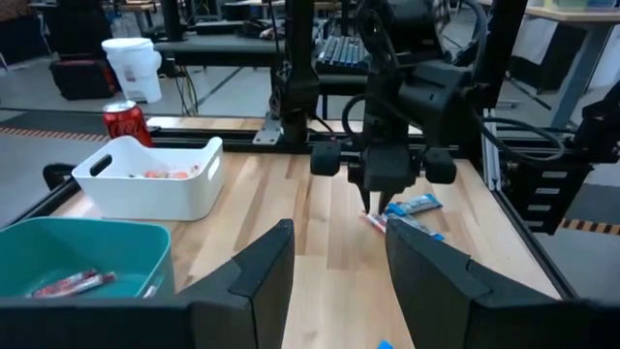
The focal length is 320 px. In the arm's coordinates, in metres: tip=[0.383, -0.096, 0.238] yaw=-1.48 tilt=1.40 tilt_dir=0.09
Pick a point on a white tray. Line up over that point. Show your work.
White tray: at (128, 198)
Spot straight below the gripper: below the image
Error right in the image ≈ -0.277 m
Error up in the image ≈ 0.293 m
Image right, in the arm's axes = (cos(yaw), sin(yaw)) = (cos(-1.48), sin(-1.48)) = (0.091, -0.996)
Image up, in the arm's axes = (-sin(yaw), cos(yaw)) = (0.996, 0.091)
Move = error right × image right + error up × image up = -0.277 × (0.091, -0.996) + 0.293 × (0.996, 0.091) = (0.267, 0.303) m
Target = tip + move = (0.383, -0.096) + (0.267, 0.303) = (0.650, 0.207) m
Length of the move = √(0.267² + 0.303²) = 0.404 m
Lined up before moving (within 0.02 m)? 0.404 ≥ 0.02, so no
